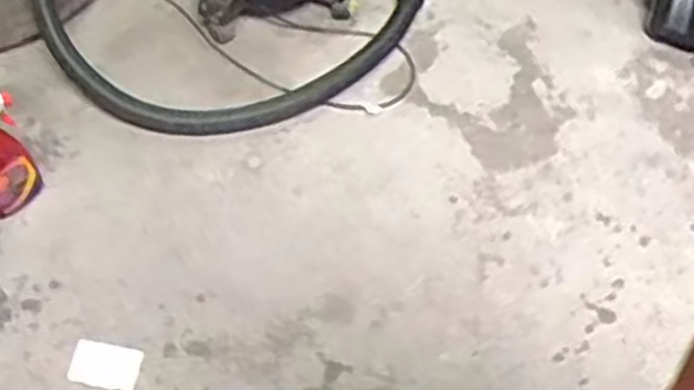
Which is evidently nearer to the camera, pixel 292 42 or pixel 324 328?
pixel 324 328

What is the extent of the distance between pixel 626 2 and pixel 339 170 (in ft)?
2.284

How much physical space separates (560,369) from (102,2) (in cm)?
99.9

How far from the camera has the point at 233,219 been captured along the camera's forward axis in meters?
1.349

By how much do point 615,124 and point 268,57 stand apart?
620mm

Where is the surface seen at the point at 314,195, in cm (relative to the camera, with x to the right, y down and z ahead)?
(-5.3, 0.0, 139.8)

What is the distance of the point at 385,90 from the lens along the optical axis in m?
1.540

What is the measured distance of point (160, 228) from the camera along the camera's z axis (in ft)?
4.338

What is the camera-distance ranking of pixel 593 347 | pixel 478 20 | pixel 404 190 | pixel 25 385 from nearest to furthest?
pixel 25 385 → pixel 593 347 → pixel 404 190 → pixel 478 20

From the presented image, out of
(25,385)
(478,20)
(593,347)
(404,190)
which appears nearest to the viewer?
(25,385)

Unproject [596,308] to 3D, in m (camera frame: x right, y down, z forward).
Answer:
(0.376, 0.172, 1.323)

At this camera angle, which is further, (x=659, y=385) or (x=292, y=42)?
(x=292, y=42)

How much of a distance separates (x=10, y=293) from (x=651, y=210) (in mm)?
1020

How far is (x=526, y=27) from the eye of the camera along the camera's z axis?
1635 mm

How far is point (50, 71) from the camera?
1.418m

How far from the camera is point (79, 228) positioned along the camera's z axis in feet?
4.284

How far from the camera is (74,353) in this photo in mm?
1197

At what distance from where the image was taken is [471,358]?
4.104 feet

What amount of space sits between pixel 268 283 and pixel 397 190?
274 mm

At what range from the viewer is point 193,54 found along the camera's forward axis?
1.499m

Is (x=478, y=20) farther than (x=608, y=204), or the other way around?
(x=478, y=20)

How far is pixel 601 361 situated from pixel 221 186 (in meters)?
0.635

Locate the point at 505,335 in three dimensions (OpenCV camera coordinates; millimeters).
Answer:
(234, 207, 1281)
